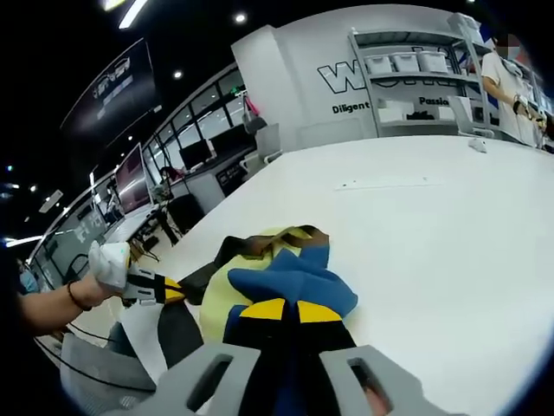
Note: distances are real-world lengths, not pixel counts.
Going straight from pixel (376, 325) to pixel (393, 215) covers 8.7 inches.
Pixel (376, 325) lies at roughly 6.4 inches from the camera.
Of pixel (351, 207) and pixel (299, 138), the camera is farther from pixel (299, 138).
